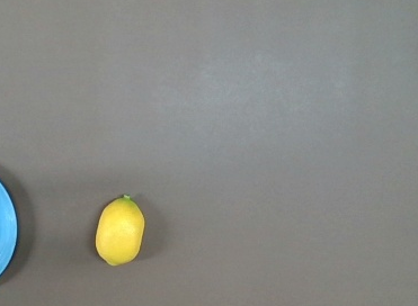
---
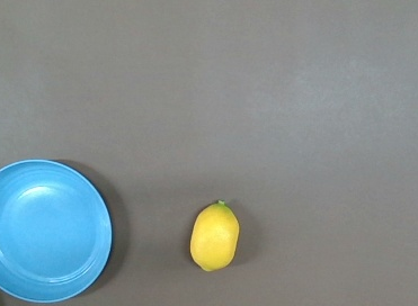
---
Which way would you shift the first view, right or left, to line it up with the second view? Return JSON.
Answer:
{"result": "right"}
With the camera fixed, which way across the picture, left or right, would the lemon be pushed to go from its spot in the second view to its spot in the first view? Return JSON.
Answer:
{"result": "left"}
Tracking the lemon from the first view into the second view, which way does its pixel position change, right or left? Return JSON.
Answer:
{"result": "right"}
